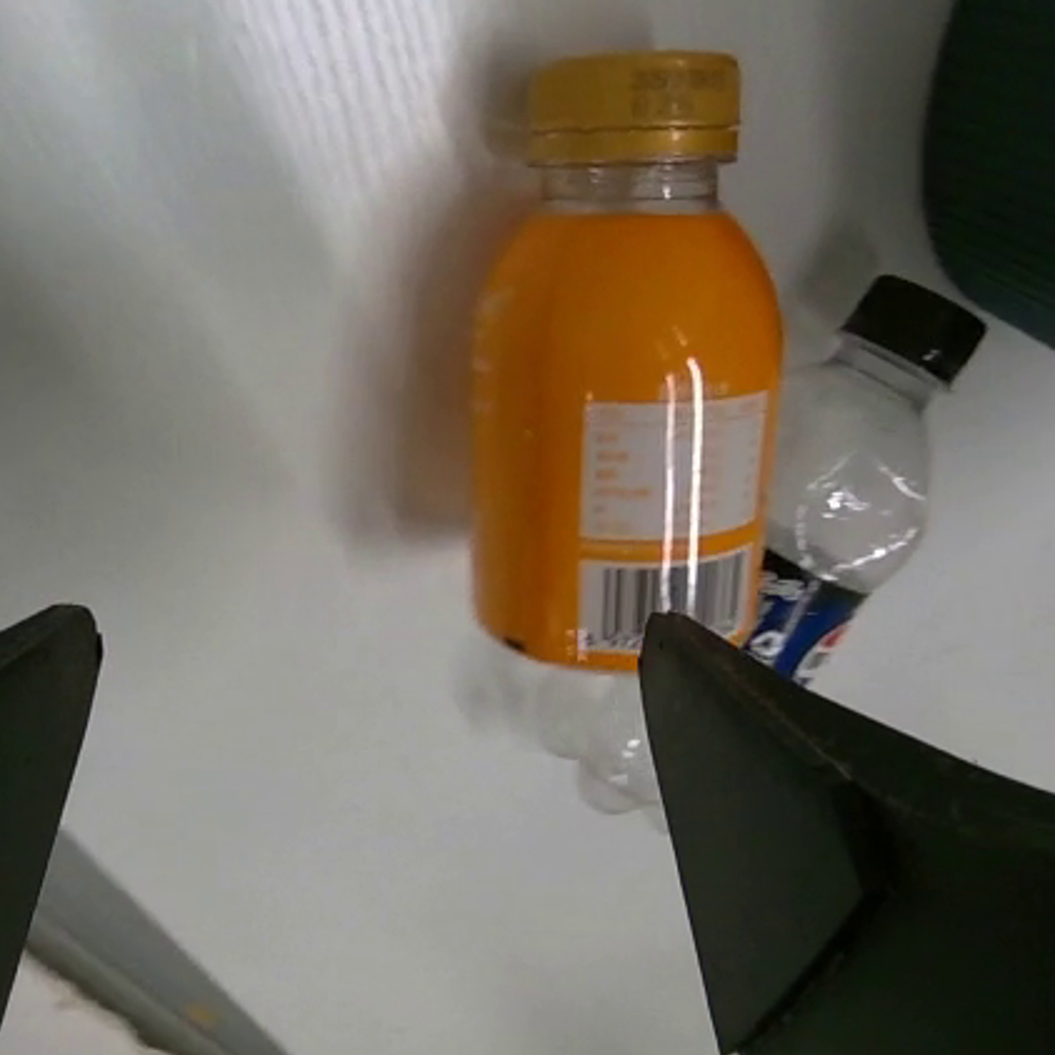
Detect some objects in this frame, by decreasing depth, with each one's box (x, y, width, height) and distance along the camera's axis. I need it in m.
clear plastic bottle: [745, 275, 240, 410]; 0.235 m
orange juice bottle: [472, 52, 310, 758]; 0.176 m

